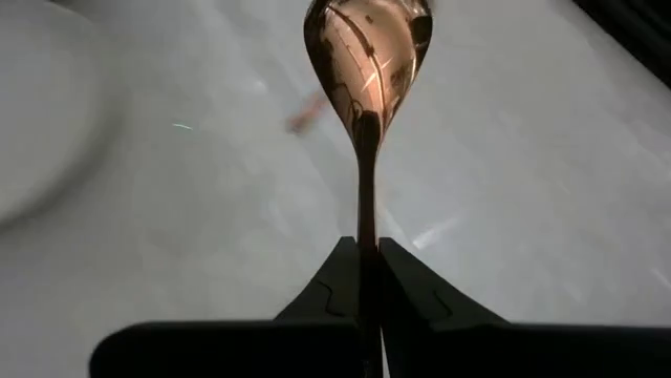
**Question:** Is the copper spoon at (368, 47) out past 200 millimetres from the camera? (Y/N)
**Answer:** N

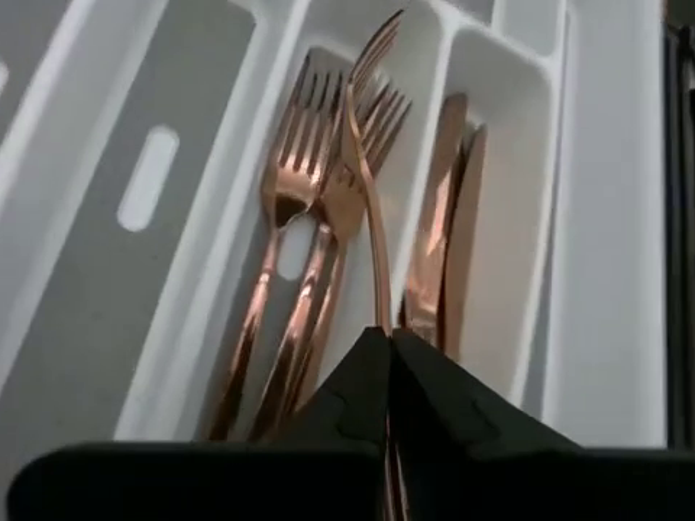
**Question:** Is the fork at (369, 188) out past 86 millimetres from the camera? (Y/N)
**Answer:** Y

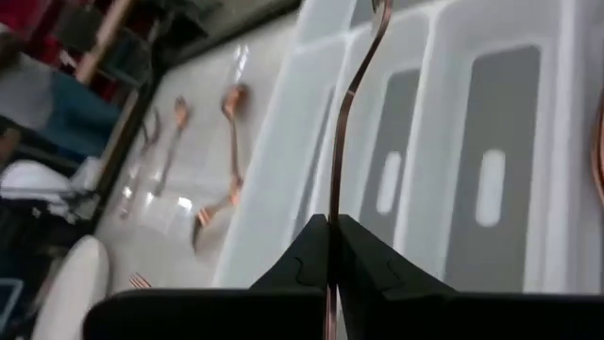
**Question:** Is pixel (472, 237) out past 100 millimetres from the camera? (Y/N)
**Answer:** Y

